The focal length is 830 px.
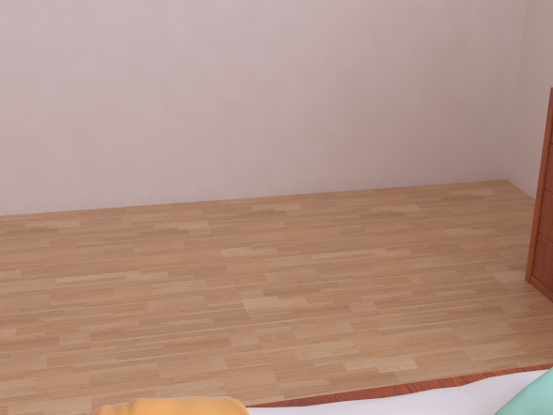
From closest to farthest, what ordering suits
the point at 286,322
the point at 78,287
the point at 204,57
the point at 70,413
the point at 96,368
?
1. the point at 70,413
2. the point at 96,368
3. the point at 286,322
4. the point at 78,287
5. the point at 204,57

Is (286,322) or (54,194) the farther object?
(54,194)

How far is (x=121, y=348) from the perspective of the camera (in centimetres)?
220

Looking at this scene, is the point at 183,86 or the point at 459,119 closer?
the point at 183,86

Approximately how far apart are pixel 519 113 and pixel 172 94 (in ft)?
4.60

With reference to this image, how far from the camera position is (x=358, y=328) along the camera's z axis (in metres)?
2.31

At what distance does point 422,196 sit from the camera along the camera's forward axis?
3.29m

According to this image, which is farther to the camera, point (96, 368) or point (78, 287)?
point (78, 287)

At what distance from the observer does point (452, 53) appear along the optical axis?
3232 mm

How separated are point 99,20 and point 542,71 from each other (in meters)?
1.66

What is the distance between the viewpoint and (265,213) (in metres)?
3.10

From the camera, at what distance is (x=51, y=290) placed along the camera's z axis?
8.21 feet

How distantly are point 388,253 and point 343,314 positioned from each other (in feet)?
1.50

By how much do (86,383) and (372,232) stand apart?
125 cm

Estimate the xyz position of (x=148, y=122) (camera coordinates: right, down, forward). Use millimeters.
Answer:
(-463, -309, 3046)

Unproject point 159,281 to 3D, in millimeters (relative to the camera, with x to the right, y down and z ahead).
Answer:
(-358, 225, 2567)

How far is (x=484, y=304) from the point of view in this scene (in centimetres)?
245

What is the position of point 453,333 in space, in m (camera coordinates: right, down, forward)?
(0.49, 0.35, 2.29)

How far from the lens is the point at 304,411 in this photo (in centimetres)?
143

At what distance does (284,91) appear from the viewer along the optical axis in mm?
3124

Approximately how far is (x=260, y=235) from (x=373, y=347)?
0.81 m

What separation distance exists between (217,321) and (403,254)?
2.45ft

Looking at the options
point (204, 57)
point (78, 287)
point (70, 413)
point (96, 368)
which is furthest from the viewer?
point (204, 57)
